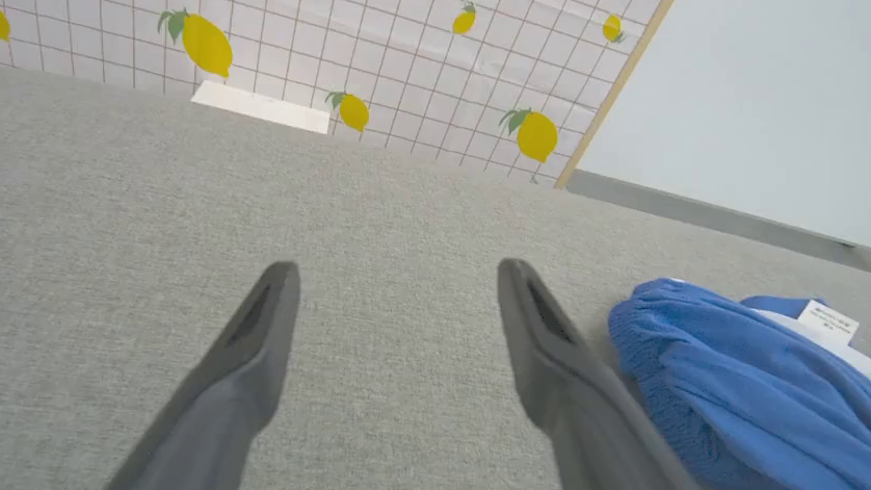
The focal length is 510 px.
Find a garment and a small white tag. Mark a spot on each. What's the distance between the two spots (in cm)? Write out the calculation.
Garment: at (786, 432), depth ≈ 18.4 cm
Small white tag: at (818, 314), depth ≈ 27.3 cm
Gap in the image plane ≈ 9.7 cm
Depth gap = 27.3 - 18.4 = 8.9 cm
Straight-line distance = √(gap in the image plane² + depth gap²) = √(9.7² + 8.9²) = 13.2 cm
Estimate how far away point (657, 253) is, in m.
0.379
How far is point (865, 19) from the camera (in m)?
0.957
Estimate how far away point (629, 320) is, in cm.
24.3
